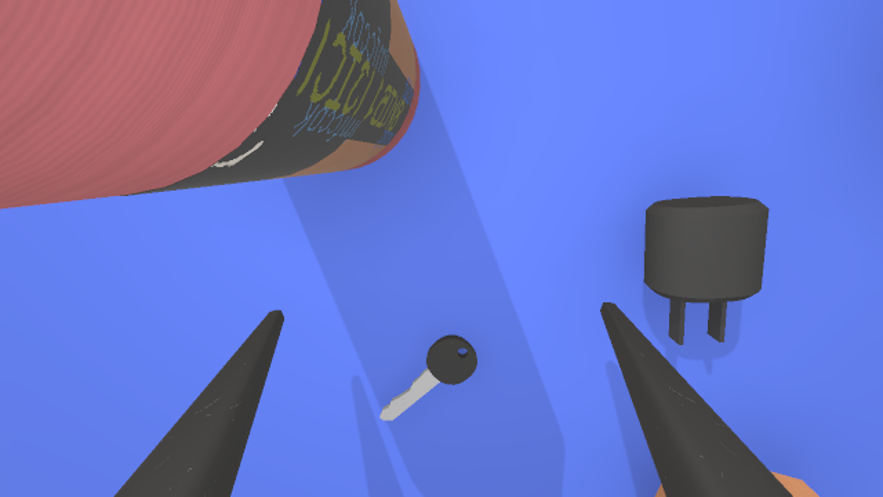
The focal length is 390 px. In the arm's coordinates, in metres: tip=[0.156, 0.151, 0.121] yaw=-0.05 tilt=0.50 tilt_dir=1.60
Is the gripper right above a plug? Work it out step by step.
Plug: pixel (704, 256)
Going straight down, the gripper lands at: (445, 281)
Error right in the image ≈ 0.074 m
Error up in the image ≈ 0.015 m
Image right, in the arm's axes = (cos(yaw), sin(yaw)) = (cos(-0.05), sin(-0.05)) = (0.999, -0.050)
Image up, in the arm's axes = (-sin(yaw), cos(yaw)) = (0.050, 0.999)
Move = error right × image right + error up × image up = 0.074 × (0.999, -0.050) + 0.015 × (0.050, 0.999) = (0.075, 0.011) m
Target = tip + move = (0.156, 0.151) + (0.075, 0.011) = (0.231, 0.162) m
Length of the move = √(0.075² + 0.011²) = 0.076 m
Lined up (within 0.02 m)? 0.076 ≥ 0.02, so no
